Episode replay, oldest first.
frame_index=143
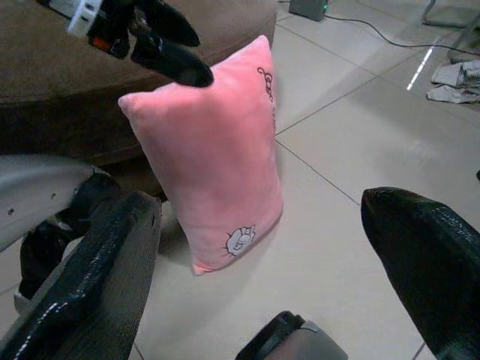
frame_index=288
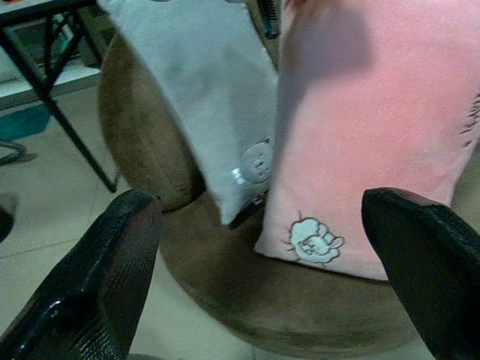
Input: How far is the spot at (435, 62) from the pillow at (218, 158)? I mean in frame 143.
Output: It's about 45.2 inches.
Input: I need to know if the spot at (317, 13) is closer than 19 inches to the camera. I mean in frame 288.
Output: Yep
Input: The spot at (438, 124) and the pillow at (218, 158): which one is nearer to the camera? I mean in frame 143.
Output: The pillow at (218, 158) is closest.
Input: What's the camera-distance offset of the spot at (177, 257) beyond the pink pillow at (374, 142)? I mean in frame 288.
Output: The spot at (177, 257) is farther by 8.7 inches.
